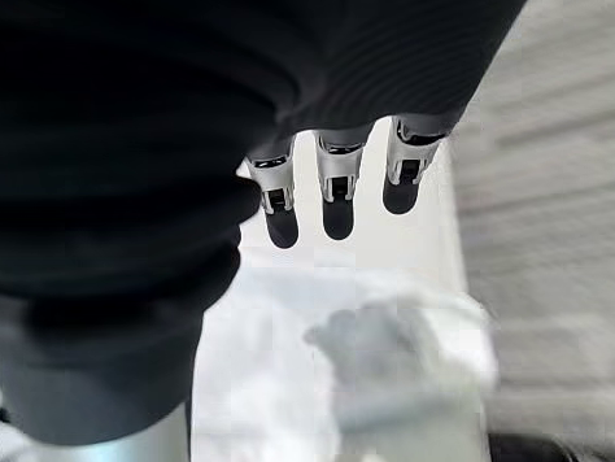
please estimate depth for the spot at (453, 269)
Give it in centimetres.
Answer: 26.9
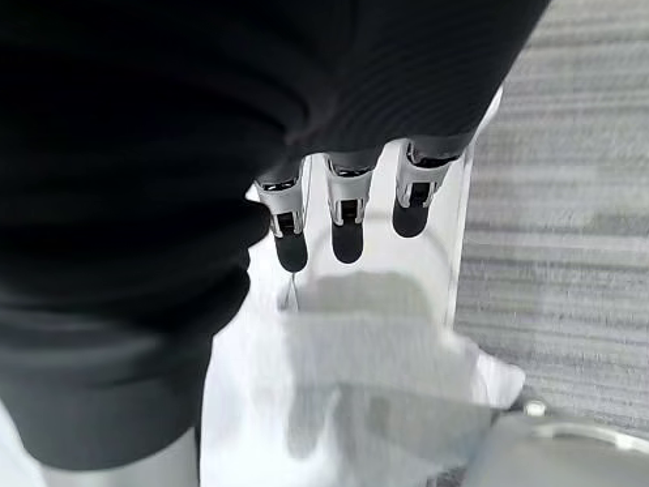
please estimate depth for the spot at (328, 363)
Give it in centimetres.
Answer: 22.8
